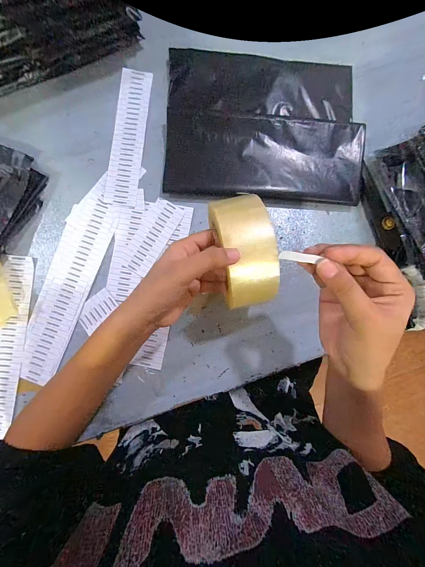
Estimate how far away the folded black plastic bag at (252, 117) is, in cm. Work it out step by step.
Endpoints: (165, 127), (366, 127)
Physical span ≈ 28.9 cm
Span in the image = 366 − 165 = 201 px
Focal length ≈ 230 px
Depth = focal length × physical span ÷ span in the image = 230 × 28.9 ÷ 201 = 33.1 cm
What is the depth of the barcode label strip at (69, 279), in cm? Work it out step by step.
Endpoints: (106, 173), (21, 378)
Physical span ≈ 30.0 cm
Span in the image = √((106 − 21)² + (378 − 173)²) = 222 px
Depth = focal length × physical span ÷ span in the image = 230 × 30.0 ÷ 222 = 31.1 cm
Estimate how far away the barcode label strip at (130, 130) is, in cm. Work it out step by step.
Endpoints: (139, 71), (119, 208)
Physical span ≈ 19.9 cm
Span in the image = √((139 − 119)² + (208 − 71)²) = 138 px
Depth = focal length × physical span ÷ span in the image = 230 × 19.9 ÷ 138 = 33.2 cm
